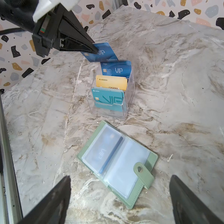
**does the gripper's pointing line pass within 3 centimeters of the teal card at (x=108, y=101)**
nope

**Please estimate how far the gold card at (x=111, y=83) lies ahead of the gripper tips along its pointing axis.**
25.6 centimeters

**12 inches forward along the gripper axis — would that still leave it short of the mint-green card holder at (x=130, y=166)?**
nope

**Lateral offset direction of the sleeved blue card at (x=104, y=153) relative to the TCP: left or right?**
left

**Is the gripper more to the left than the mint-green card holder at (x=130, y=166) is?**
yep

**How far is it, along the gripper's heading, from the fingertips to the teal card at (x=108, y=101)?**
23.9 centimeters

